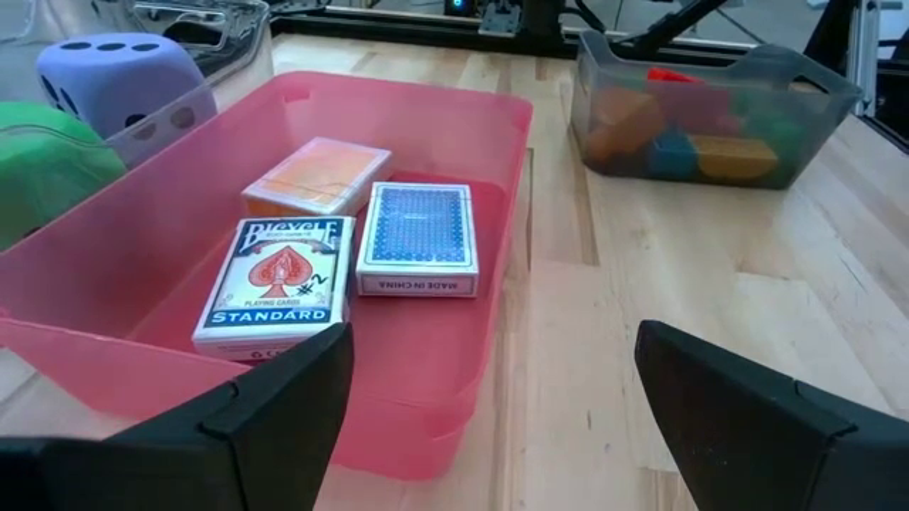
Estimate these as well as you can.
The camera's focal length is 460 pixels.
> Give your best guess for how wide the cards @ (414,237) is. (in cm) A rough figure will do. Tell me briefly.
The breadth of the cards @ (414,237) is about 7 centimetres.
> Which is the closer of the two, the green die @ (46,162) or the cards @ (414,237)? Answer in a sentence.
In the depth comparison of the green die @ (46,162) and the cards @ (414,237), the closer one is the green die.
> Based on this photo, what's the distance between the cards @ (414,237) and the green die @ (46,162) (cm)? A rough figure will do. Answer in a sentence.
The distance from the cards @ (414,237) to the green die @ (46,162) is 17 centimetres.
